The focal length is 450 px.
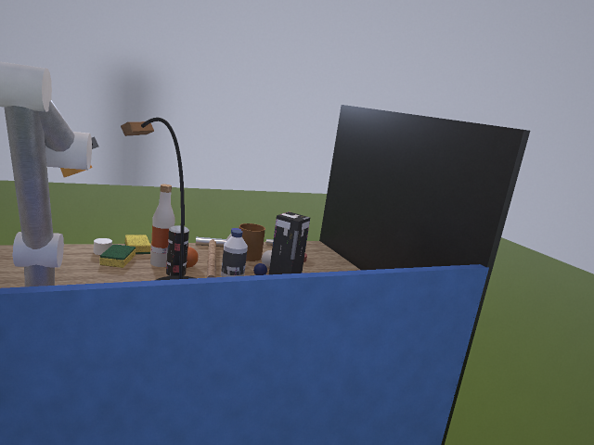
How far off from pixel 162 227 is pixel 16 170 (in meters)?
0.509

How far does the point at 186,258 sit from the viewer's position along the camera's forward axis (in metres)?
1.210

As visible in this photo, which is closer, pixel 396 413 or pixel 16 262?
pixel 16 262

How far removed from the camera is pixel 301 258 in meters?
1.276

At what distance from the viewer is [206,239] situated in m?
1.474

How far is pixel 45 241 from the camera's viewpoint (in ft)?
2.740

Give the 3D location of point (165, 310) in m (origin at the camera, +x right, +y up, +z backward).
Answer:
(-0.211, -0.141, -0.716)

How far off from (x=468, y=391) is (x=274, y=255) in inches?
62.44

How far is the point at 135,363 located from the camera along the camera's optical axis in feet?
2.370

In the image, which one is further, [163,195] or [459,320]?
[163,195]

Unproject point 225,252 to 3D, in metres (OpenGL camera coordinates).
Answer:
(-0.196, -0.083, -1.232)

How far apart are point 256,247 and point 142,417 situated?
70.4 centimetres

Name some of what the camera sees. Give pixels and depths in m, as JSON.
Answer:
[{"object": "cylinder", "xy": [101, 245], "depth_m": 1.276}, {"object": "sponge", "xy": [138, 244], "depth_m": 1.333}, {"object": "bottle", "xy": [234, 256], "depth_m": 1.225}, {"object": "can", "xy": [175, 250], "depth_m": 1.183}]

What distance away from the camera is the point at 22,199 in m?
0.774

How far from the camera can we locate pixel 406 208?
127.4cm

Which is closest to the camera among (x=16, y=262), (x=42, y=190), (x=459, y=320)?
(x=42, y=190)

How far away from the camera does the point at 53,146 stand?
2.527 ft

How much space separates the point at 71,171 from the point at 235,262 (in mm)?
467
